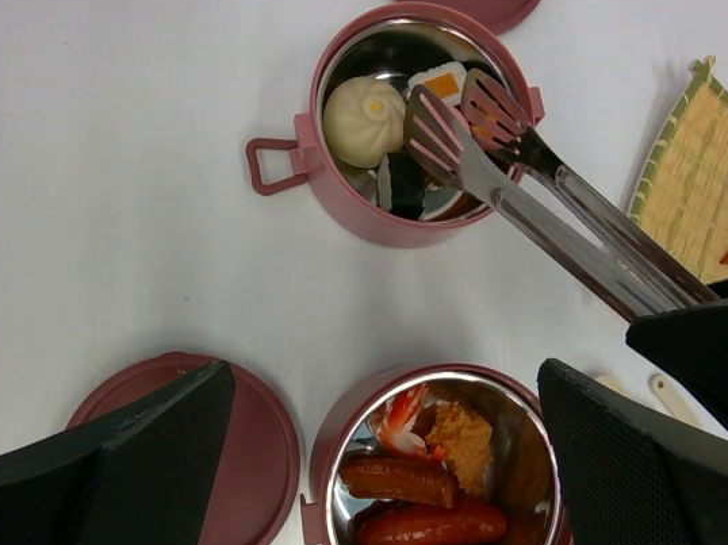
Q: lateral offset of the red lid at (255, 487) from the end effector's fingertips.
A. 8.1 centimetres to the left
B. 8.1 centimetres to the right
A
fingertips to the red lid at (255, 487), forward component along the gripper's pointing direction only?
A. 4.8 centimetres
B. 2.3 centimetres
A
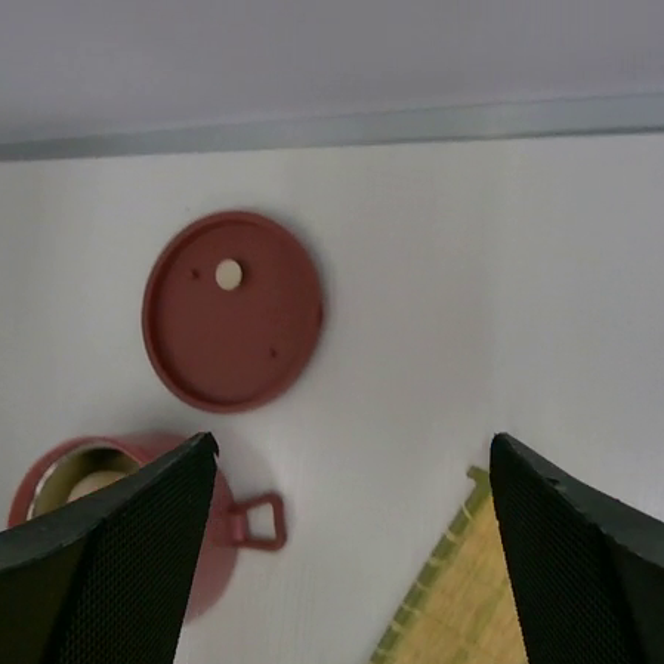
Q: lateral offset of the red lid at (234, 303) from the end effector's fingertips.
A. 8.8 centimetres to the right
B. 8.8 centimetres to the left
B
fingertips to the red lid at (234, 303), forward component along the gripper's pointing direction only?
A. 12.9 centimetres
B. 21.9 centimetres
B
